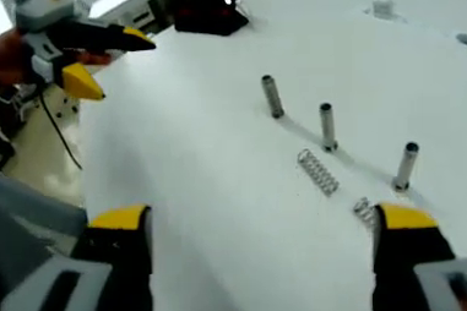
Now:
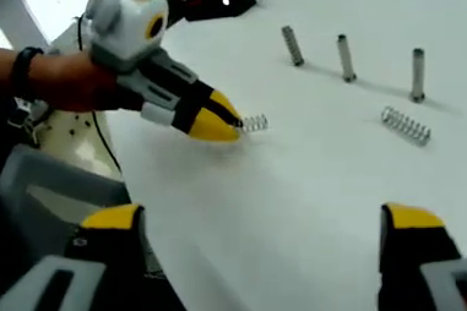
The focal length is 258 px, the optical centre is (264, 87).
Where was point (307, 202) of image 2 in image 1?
[256, 286]
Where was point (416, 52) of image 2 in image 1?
[410, 145]
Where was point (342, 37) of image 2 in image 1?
[327, 106]
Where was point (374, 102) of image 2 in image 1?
[352, 184]
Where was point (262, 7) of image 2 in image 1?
[254, 30]
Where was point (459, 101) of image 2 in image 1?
[445, 196]
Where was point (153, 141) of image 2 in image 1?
[118, 173]
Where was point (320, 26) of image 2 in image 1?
[311, 68]
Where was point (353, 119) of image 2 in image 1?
[324, 202]
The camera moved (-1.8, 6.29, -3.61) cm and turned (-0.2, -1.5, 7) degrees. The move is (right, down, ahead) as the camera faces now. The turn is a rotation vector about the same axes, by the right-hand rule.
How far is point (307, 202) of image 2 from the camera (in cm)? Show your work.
In image 1: (256, 286)
Lens distortion: too large to triangulate
Estimated depth ≈ 19.9 cm
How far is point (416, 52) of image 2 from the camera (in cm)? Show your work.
In image 1: (410, 145)
Lens distortion: too large to triangulate
Estimated depth ≈ 20.1 cm
